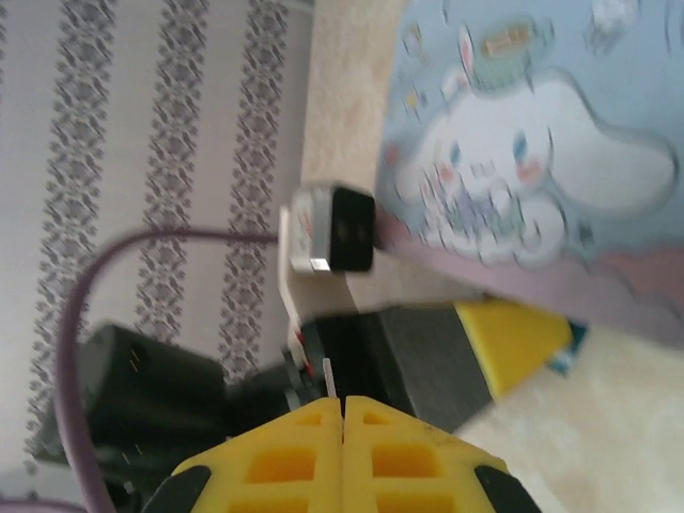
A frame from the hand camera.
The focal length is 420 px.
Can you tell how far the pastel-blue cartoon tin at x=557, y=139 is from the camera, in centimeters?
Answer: 12.3 centimeters.
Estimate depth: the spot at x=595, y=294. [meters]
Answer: 0.114 meters.
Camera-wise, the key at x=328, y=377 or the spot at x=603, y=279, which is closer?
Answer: The spot at x=603, y=279.
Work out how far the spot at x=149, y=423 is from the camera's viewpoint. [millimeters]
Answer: 177 millimeters.
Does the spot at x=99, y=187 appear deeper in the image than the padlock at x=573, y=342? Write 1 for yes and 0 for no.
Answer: 1
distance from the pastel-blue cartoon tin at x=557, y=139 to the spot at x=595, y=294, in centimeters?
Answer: 4.6 centimeters.
